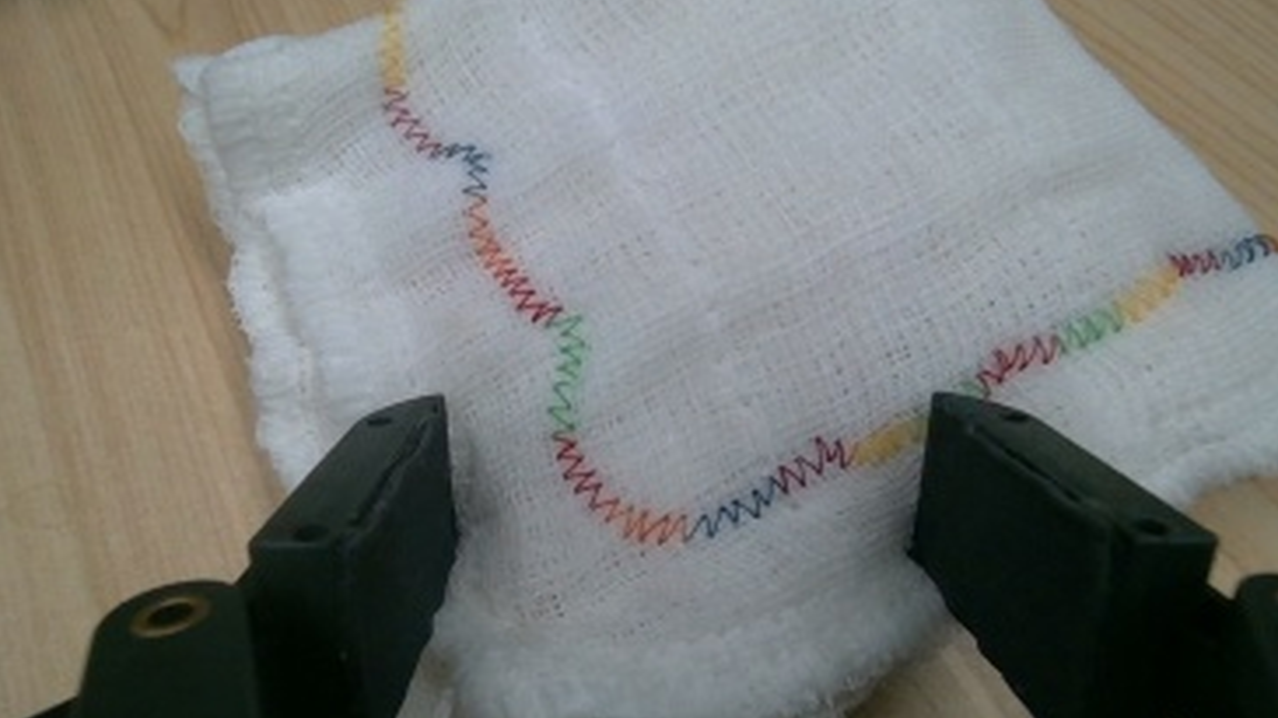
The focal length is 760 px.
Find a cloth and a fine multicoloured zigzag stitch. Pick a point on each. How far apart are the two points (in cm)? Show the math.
Cloth: at (681, 211), depth ≈ 10.0 cm
Fine multicoloured zigzag stitch: at (646, 523), depth ≈ 9.1 cm
Offset across the image ≈ 4.0 cm
Depth offset = 10.0 − 9.1 = 0.9 cm
Distance = √(offset across the image² + depth offset²) = √(4.0² + 0.9²) = 4.1 cm
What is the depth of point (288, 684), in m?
0.06
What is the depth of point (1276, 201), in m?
0.14
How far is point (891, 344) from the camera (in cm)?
9.3
